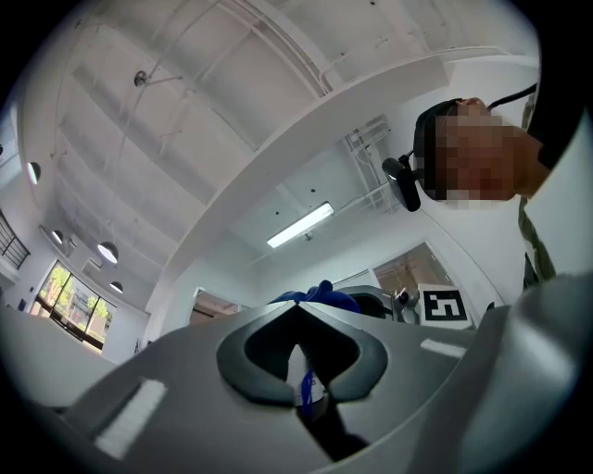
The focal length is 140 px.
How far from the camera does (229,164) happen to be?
2032mm

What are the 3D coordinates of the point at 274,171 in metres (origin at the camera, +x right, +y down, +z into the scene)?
(-0.131, -0.381, 0.780)

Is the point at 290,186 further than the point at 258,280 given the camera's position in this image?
No

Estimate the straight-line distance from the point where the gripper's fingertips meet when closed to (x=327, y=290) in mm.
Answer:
83

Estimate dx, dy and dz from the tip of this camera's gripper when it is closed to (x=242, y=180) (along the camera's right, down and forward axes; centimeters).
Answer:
(-34.2, -39.6, 68.2)

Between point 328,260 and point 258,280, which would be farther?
point 258,280

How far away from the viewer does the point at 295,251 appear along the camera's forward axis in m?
3.28

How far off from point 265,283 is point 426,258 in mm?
3346

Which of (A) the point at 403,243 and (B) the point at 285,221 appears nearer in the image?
(A) the point at 403,243

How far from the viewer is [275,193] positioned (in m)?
2.52

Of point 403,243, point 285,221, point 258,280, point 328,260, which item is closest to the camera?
point 403,243

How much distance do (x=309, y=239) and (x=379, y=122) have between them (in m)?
2.00

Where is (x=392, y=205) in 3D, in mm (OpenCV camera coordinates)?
(1847, -579, 2368)

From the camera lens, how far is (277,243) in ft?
7.41

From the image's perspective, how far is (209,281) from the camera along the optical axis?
7.948 feet

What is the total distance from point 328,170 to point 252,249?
2.62 meters

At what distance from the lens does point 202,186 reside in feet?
7.28

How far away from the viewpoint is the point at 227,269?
9.341 ft

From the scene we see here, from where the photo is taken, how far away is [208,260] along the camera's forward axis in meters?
2.60

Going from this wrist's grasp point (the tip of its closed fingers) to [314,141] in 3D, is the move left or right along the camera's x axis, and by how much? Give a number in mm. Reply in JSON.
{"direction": "right", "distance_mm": 90}

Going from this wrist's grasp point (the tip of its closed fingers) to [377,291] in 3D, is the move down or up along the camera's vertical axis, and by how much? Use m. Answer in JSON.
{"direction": "down", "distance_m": 0.040}

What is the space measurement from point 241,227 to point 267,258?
1.15 metres

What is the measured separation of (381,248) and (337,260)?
0.80 metres

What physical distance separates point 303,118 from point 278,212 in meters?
2.24

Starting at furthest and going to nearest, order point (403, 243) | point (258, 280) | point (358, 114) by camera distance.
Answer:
1. point (258, 280)
2. point (403, 243)
3. point (358, 114)

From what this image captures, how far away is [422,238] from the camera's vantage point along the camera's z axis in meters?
1.74

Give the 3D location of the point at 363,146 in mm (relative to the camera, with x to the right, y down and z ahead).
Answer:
(947, -1267, 1675)
